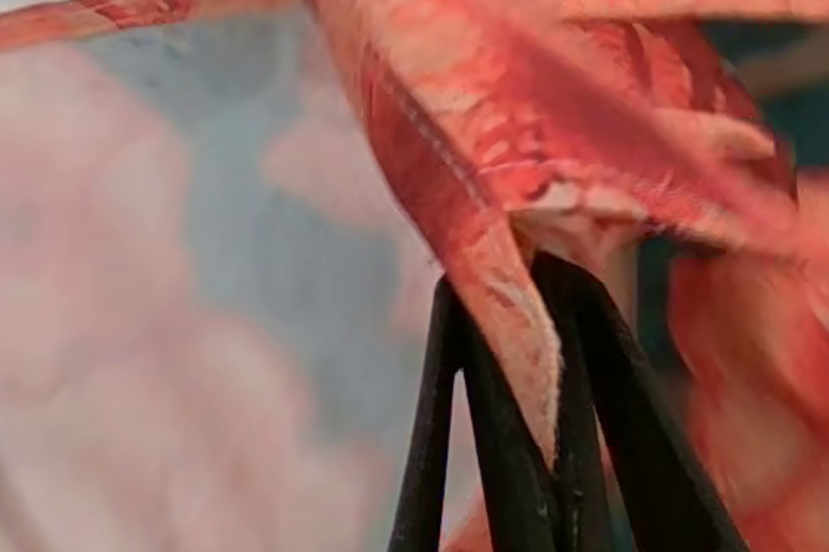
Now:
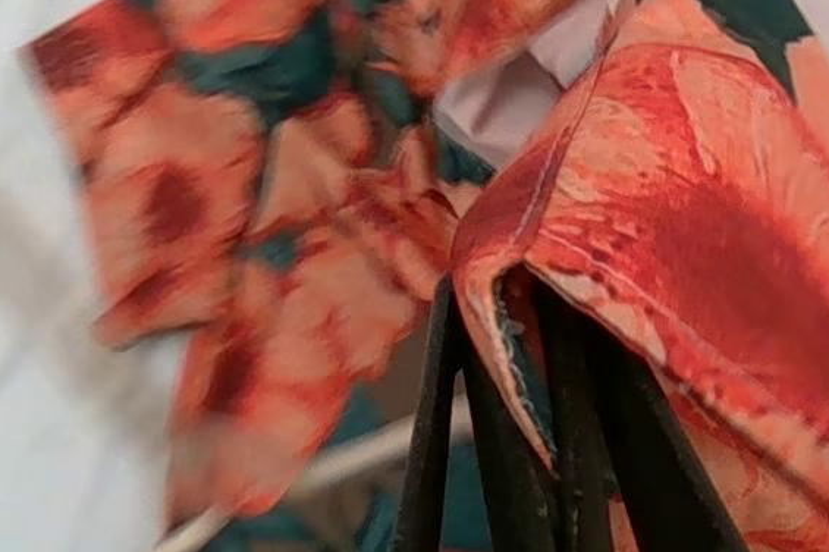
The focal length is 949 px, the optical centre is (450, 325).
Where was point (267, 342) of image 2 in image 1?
out of view
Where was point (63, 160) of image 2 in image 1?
out of view
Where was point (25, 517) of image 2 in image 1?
out of view
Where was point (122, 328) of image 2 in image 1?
out of view
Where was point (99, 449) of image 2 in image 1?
out of view
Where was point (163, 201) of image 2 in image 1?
out of view
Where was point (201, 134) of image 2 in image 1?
out of view
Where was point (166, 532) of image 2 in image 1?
out of view
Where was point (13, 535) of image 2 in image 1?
out of view
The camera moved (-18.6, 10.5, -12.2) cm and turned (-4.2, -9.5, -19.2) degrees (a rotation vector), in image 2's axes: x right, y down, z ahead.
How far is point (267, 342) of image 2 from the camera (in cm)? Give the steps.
Same point in image 1: out of view, so can't triangulate
Estimated depth ≈ 39.5 cm
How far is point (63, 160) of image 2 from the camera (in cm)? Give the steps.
Same point in image 1: out of view, so can't triangulate
Estimated depth ≈ 45.1 cm
